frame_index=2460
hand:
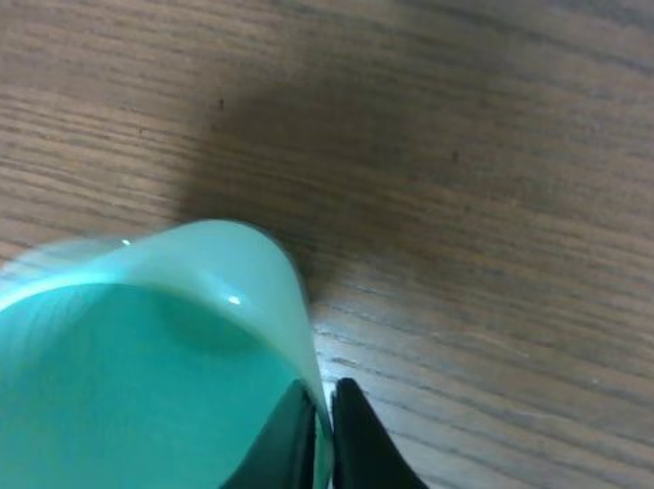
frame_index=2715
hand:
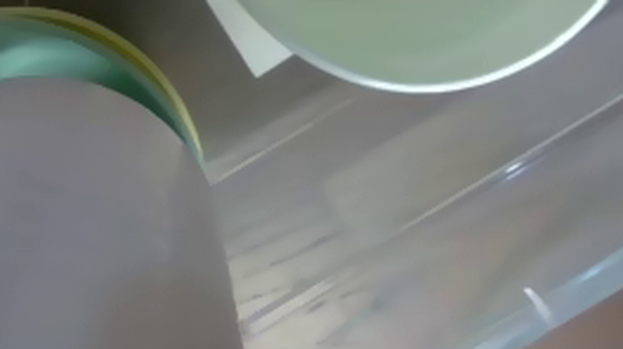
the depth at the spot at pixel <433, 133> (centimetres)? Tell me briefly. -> The depth is 27.0 cm.
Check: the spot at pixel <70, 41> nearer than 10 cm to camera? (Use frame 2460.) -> No
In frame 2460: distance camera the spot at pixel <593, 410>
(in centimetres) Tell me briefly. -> 16.3 cm.
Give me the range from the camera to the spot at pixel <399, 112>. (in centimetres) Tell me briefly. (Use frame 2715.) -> Maybe 26.6 cm.
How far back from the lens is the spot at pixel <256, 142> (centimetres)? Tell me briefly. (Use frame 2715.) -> About 26.0 cm from the camera.
